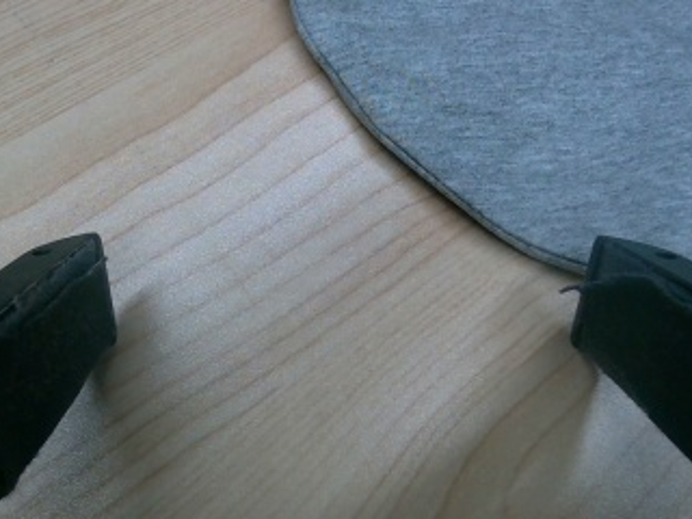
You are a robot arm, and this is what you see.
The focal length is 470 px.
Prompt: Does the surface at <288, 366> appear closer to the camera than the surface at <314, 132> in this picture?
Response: Yes.

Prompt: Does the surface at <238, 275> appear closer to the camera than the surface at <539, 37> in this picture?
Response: Yes.

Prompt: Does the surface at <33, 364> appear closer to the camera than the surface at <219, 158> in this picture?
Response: Yes.

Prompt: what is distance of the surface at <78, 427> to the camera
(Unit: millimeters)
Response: 84 mm.

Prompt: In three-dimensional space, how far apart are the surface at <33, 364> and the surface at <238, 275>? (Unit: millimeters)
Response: 46 mm.

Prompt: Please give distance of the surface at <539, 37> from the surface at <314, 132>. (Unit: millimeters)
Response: 62 mm.

